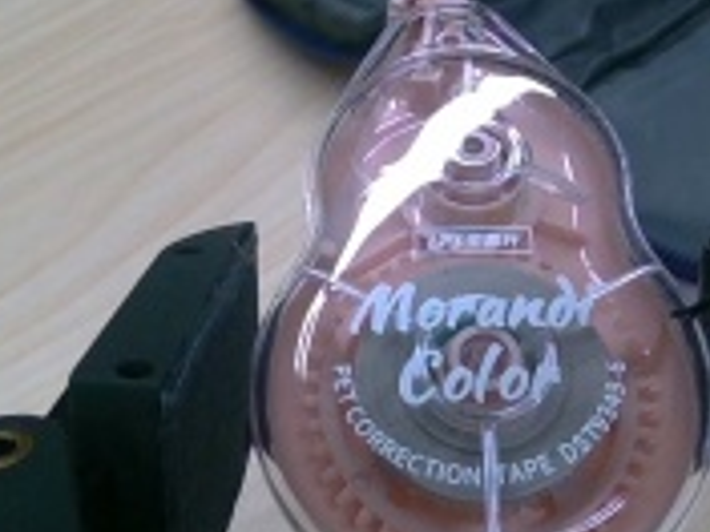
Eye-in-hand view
1. the depth at the spot at pixel (486, 276)?
approx. 8.2cm
2. How much distance separates the camera from the spot at pixel (10, 433)?
approx. 7.1cm
3. The spot at pixel (195, 187) to the spot at pixel (203, 135), how far?
approx. 2.1cm
